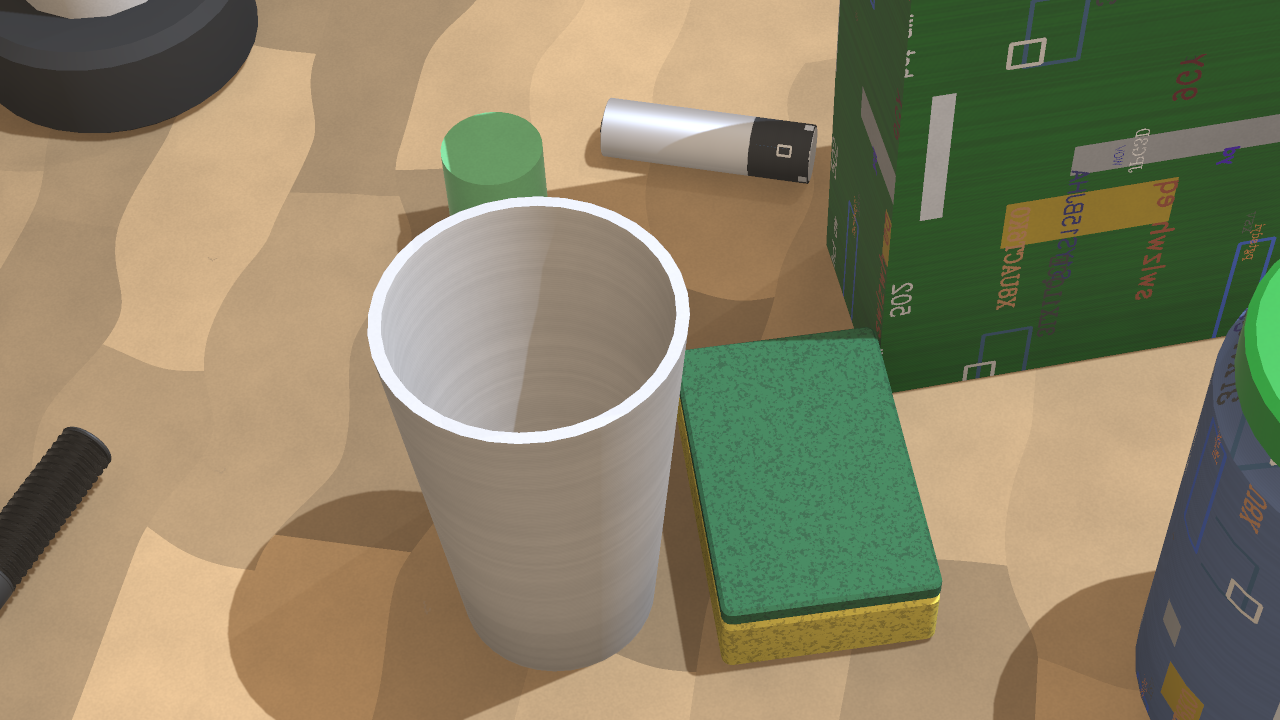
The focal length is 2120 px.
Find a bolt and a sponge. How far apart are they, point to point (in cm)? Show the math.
Bolt: pixel (47, 502), depth ≈ 56.5 cm
Sponge: pixel (805, 497), depth ≈ 54.7 cm
Gap in the image plane ≈ 20.1 cm
Depth gap = 56.5 - 54.7 = 1.8 cm
Straight-line distance = √(gap in the image plane² + depth gap²) = √(20.1² + 1.8²) = 20.2 cm
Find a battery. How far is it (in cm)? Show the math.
Location: (708, 140)
Opposite edges: (601, 126), (814, 154)
Apparent size = √((814 - 601)² + (154 - 126)²) = 215 px
Actual size ≈ 6.6 cm
Distance from the camera = focal length · actual size / apparent size = 2120 · 6.6 / 215 = 65.1 cm
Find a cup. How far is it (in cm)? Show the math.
Location: (537, 360)
Opposite edges: (417, 478), (681, 380)
Apparent size = √((681 - 417)² + (478 - 380)²) = 282 px
Actual size ≈ 6.7 cm
Distance from the camera = focal length · actual size / apparent size = 2120 · 6.7 / 282 = 50.4 cm
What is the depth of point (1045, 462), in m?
0.585
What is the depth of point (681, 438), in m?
0.589
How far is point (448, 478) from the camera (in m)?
0.476
